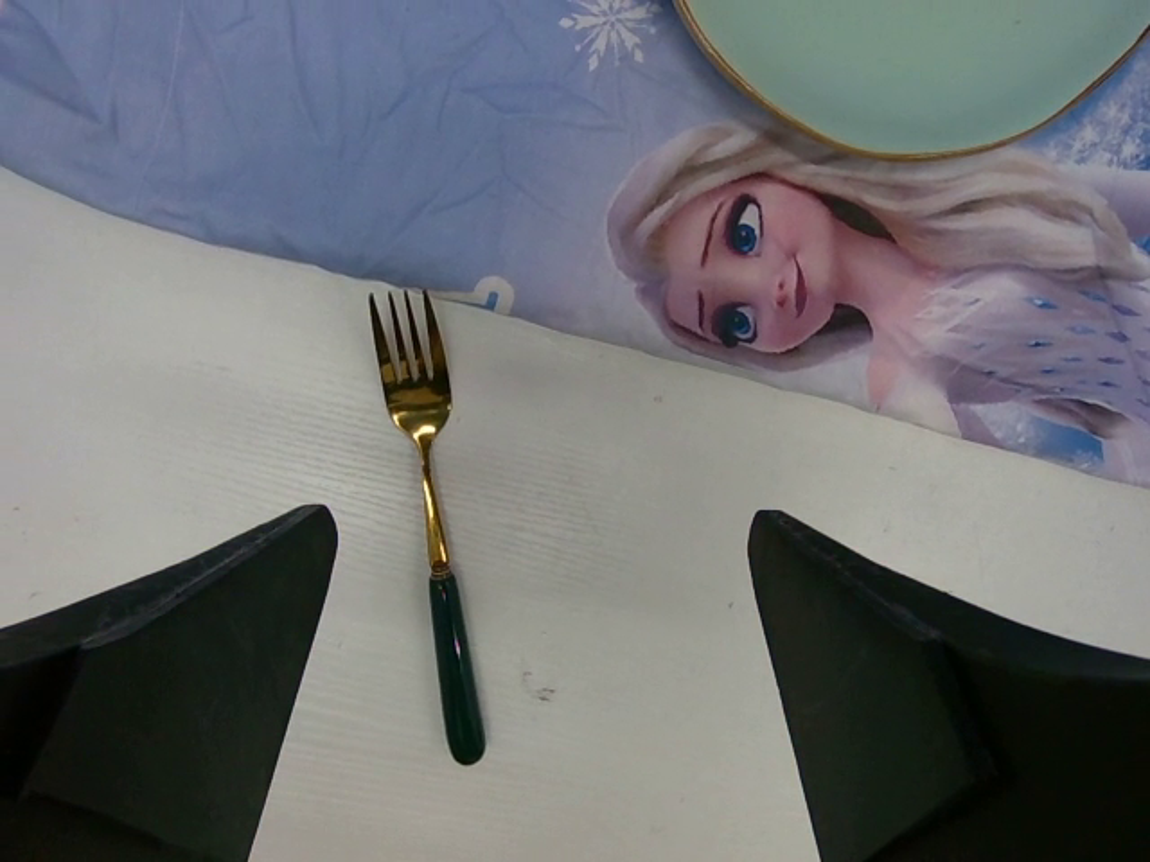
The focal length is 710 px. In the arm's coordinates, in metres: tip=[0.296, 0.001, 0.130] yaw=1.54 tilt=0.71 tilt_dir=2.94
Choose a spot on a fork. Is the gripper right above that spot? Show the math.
Fork: pixel (428, 521)
Going straight down, the gripper lands at: (509, 430)
Error right in the image ≈ -0.031 m
Error up in the image ≈ -0.035 m
Image right, in the arm's axes = (cos(yaw), sin(yaw)) = (cos(1.54), sin(1.54)) = (0.031, 1.000)
Image up, in the arm's axes = (-sin(yaw), cos(yaw)) = (-1.000, 0.031)
Move = error right × image right + error up × image up = -0.031 × (0.031, 1.000) + (-0.035) × (-1.000, 0.031) = (0.034, -0.032) m
Goal = tip + move = (0.296, 0.001) + (0.034, -0.032) = (0.330, -0.031) m
Length of the move = √(0.034² + (-0.032)²) = 0.047 m
Lined up (within 0.02 m)? 0.047 ≥ 0.02, so no
